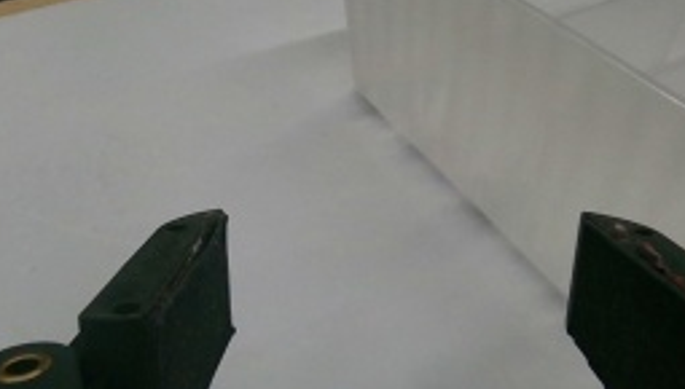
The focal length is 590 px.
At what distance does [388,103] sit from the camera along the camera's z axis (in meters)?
0.264

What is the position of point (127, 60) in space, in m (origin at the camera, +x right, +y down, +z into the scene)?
(-0.118, -0.074, 0.324)

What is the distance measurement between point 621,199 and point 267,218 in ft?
0.432

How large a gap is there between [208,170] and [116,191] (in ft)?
0.129

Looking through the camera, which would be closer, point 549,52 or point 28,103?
point 549,52

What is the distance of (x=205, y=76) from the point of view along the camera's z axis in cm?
31.1

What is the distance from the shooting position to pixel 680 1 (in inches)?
10.00

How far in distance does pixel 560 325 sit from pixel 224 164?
153mm

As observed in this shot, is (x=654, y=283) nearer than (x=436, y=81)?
Yes

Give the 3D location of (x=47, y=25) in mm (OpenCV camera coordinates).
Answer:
(-178, -102, 355)

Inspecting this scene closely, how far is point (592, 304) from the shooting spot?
9.6cm

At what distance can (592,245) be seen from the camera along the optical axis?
96 millimetres

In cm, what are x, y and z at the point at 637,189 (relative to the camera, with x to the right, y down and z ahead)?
(7.6, -0.1, 14.9)

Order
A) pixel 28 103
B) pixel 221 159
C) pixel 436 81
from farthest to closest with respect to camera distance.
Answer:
pixel 28 103 → pixel 221 159 → pixel 436 81

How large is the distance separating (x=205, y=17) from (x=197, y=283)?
305 mm

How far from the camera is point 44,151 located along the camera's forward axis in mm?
268

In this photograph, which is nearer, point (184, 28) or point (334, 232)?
point (334, 232)

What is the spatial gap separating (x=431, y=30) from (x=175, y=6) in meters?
0.218

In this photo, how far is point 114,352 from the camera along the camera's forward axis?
2.67 inches

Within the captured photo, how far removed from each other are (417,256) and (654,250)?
135 mm

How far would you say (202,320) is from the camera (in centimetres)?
8.6

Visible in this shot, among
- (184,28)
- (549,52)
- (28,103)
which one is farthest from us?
(184,28)

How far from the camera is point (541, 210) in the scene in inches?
7.52
